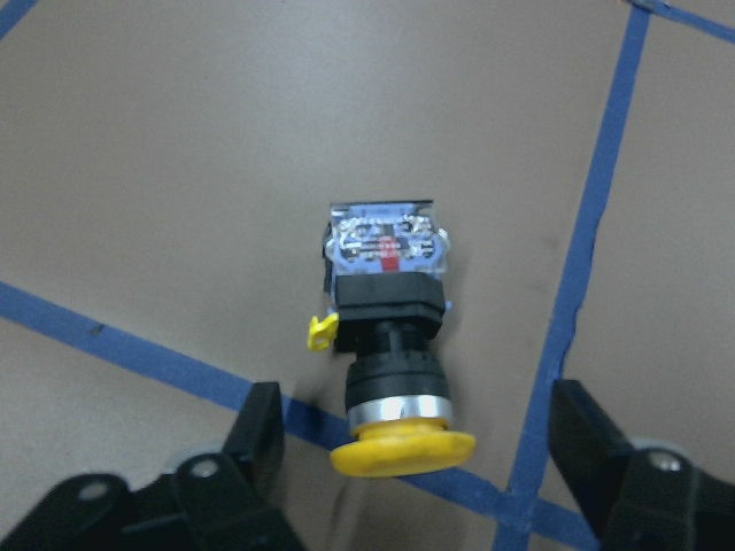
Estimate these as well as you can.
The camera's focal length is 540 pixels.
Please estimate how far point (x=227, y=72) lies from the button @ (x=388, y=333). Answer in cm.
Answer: About 13.2 cm apart.
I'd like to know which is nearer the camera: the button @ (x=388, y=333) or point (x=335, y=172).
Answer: The button @ (x=388, y=333), by the look of it.
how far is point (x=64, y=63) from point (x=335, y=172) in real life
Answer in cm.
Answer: I'd say 11.4 cm.
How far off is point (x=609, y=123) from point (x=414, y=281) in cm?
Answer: I get 13.1 cm.
